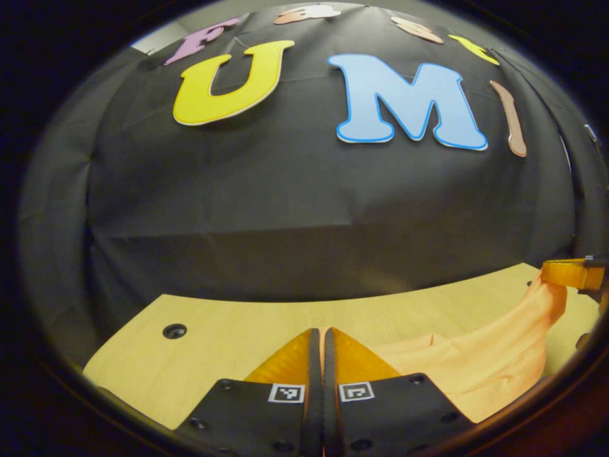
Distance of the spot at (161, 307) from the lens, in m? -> Around 0.386 m.
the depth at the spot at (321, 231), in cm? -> 39.0 cm, roughly.
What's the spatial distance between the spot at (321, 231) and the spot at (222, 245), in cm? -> They're about 21.3 cm apart.
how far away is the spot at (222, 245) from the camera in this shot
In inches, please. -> 16.2 in, roughly.
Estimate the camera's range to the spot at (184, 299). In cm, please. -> Approximately 43.4 cm.
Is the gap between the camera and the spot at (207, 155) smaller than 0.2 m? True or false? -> False.
